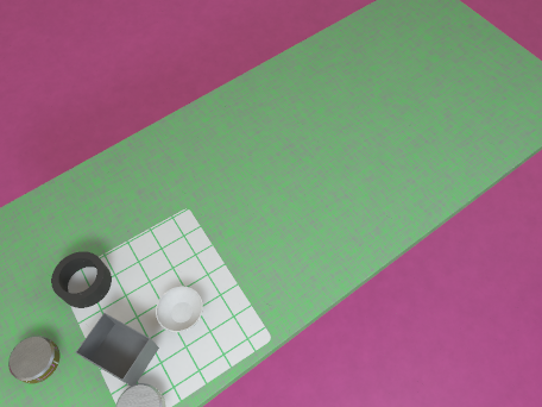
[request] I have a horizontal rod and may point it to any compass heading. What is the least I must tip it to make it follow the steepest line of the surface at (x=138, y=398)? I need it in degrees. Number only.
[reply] 0
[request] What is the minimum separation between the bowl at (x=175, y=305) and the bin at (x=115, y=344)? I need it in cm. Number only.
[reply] 3.3
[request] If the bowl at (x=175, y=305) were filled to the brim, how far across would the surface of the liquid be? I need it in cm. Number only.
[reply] 8.9
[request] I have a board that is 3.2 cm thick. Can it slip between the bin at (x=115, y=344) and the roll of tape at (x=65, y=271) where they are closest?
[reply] Yes.
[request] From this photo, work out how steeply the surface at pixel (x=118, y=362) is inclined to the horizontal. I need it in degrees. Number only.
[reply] 0
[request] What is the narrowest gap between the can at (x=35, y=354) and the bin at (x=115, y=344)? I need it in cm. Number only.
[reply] 5.5
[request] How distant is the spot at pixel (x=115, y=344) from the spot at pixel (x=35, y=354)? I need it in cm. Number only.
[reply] 14.5
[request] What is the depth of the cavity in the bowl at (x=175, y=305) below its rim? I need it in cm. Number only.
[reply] 2.4
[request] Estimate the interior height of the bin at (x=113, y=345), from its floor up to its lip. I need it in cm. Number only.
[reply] 6.6
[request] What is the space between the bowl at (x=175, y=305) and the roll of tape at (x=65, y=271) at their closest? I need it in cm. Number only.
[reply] 11.9
